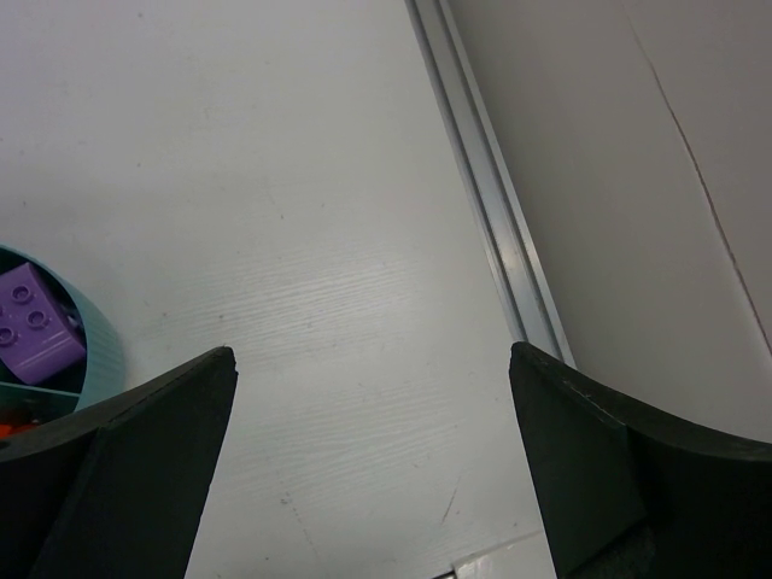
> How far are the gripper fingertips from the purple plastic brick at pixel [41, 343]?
Distance is 20.1 centimeters.
